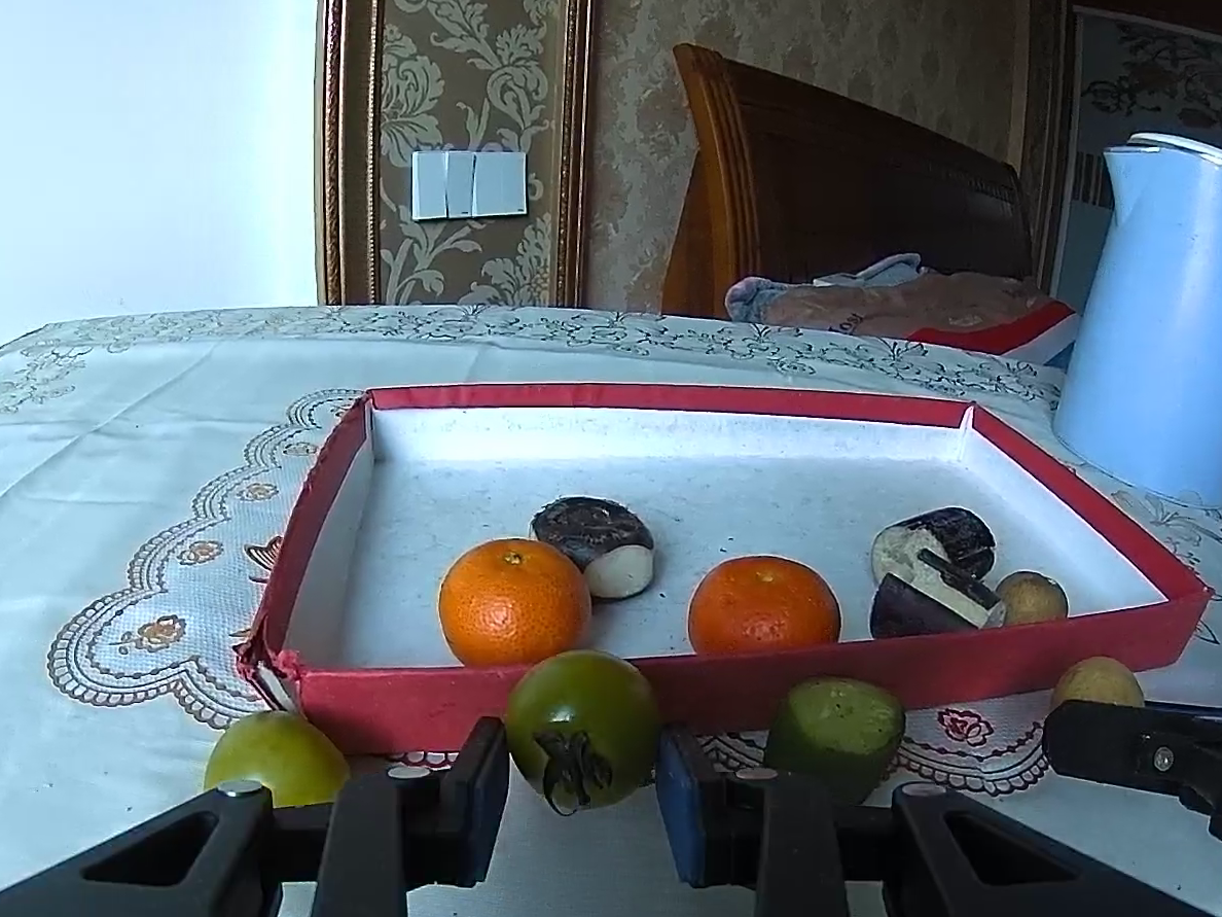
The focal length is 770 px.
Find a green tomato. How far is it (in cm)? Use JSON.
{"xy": [580, 718], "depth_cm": 14.0}
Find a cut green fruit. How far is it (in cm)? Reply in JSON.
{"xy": [837, 732], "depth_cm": 17.1}
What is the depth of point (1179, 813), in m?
0.171
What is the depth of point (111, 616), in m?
0.232
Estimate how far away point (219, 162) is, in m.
0.736
